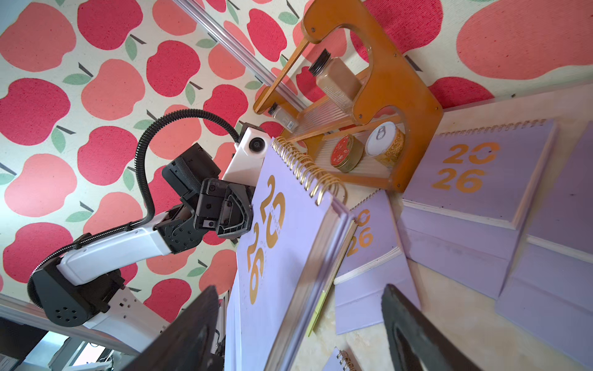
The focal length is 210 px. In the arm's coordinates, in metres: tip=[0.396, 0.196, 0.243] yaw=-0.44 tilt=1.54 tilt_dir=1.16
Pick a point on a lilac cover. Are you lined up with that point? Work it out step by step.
Lilac cover: at (544, 300)
Going straight down, the gripper lands: below the picture
Error right in the picture ≈ 0.080 m
Error up in the picture ≈ 0.056 m
Picture right, in the arm's axes = (cos(yaw), sin(yaw)) = (cos(-0.44), sin(-0.44)) = (0.905, -0.426)
Picture up, in the arm's axes = (-sin(yaw), cos(yaw)) = (0.426, 0.905)
Move = error right × picture right + error up × picture up = 0.080 × (0.905, -0.426) + 0.056 × (0.426, 0.905) = (0.096, 0.017) m
Target = tip + move = (0.396, 0.196) + (0.096, 0.017) = (0.492, 0.213) m
Distance to move = √(0.096² + 0.017²) = 0.097 m
Lined up (within 0.02 m)? 0.097 ≥ 0.02, so no
